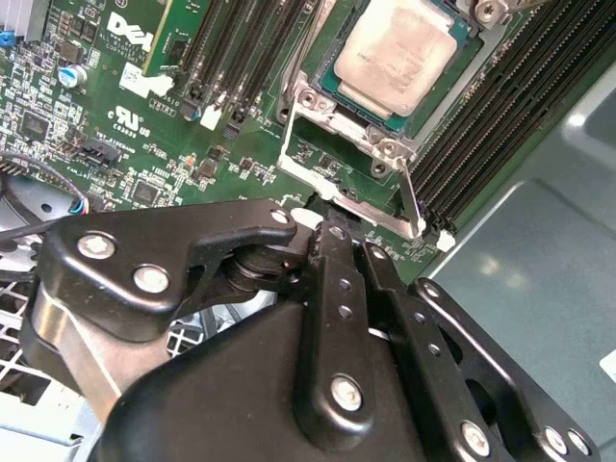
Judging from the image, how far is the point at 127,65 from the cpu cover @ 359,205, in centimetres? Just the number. 12
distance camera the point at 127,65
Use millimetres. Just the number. 171
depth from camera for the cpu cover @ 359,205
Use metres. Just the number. 0.16
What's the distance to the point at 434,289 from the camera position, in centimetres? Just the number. 12
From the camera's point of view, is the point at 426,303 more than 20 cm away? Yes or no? No.
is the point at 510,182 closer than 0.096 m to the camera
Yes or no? No.
